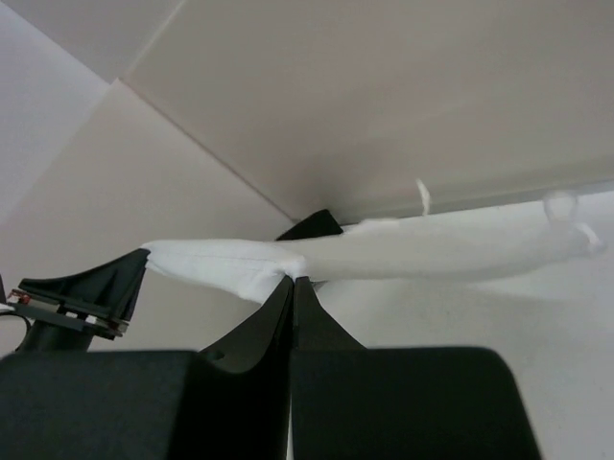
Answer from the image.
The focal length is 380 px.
Length of the straight line joining point (48, 306) and point (11, 117)? Measure in meters.

0.506

Can you estimate how far point (350, 56) is from point (249, 147)? Measure in meters.

0.353

Can you see whether point (249, 147) or point (540, 427) is farther from the camera?

point (249, 147)

Can you measure point (540, 427) to point (569, 100)? Measure in meters.

0.397

What's the range from the camera to point (350, 56)? Measure in meters.

0.518

Is point (48, 306) or is point (127, 139) the farther one from the camera?

point (127, 139)

